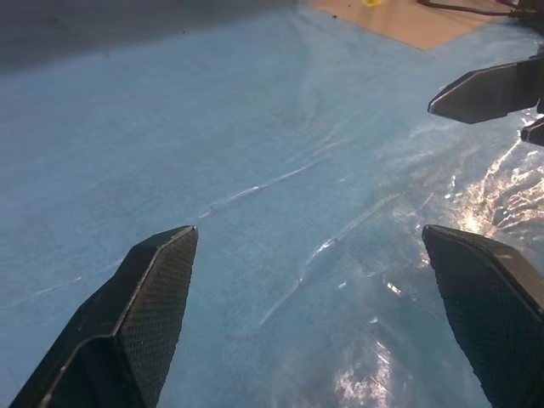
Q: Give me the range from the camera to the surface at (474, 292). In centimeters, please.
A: About 7.7 cm
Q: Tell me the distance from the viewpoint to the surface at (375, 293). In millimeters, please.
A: About 171 mm
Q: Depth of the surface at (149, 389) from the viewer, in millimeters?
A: About 68 mm
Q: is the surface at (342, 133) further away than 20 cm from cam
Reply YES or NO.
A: YES
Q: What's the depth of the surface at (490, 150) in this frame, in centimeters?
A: About 28.4 cm
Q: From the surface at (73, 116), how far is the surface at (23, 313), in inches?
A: About 6.7 in
